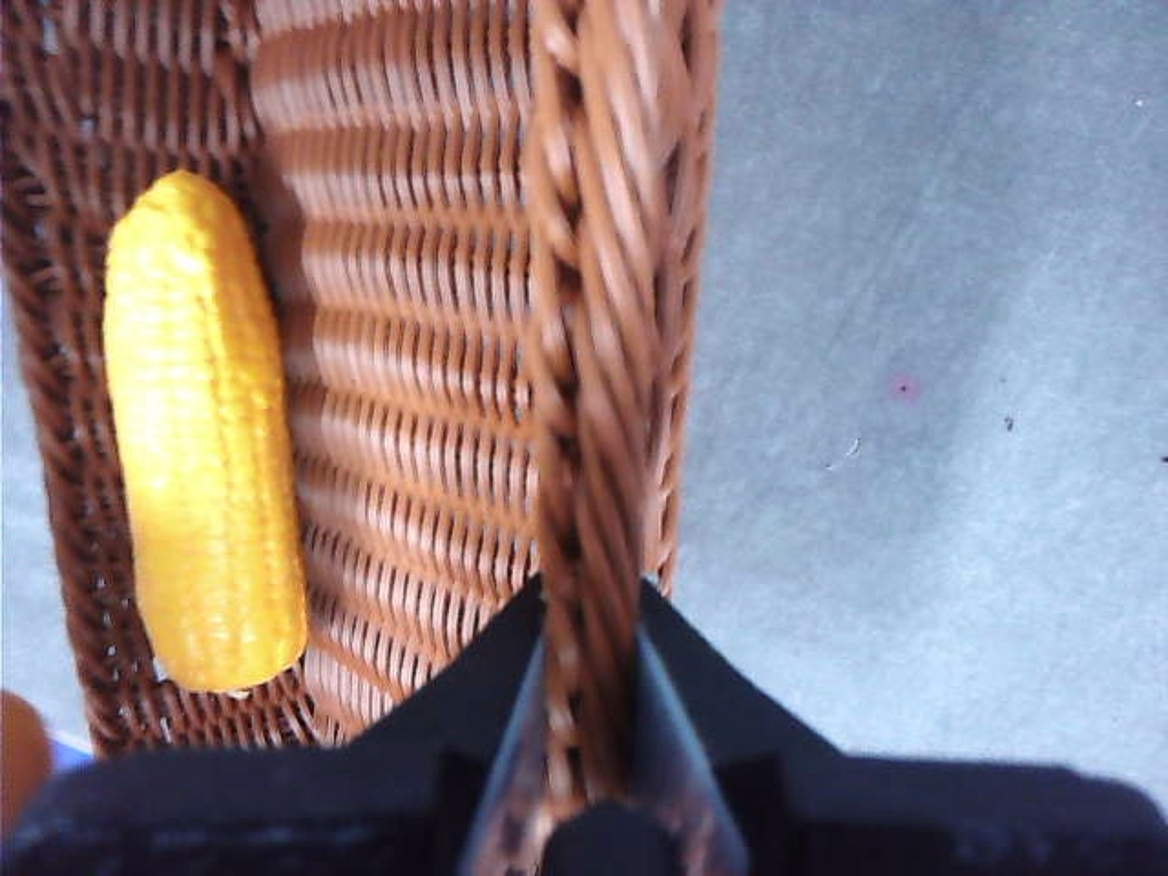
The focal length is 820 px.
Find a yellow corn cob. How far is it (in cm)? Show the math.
Position in the image: (192, 347)
Edges: (168, 175), (236, 687)
Span in the image = √((236 − 168)² + (687 − 175)²) = 516 px
Actual span ≈ 13.7 cm
Depth = focal length × actual span / span in the image = 820 × 13.7 / 516 = 21.8 cm
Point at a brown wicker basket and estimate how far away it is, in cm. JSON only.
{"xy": [468, 177], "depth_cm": 18.2}
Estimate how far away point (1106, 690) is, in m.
0.304
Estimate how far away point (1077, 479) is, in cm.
29.6
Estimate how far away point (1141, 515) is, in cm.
29.4
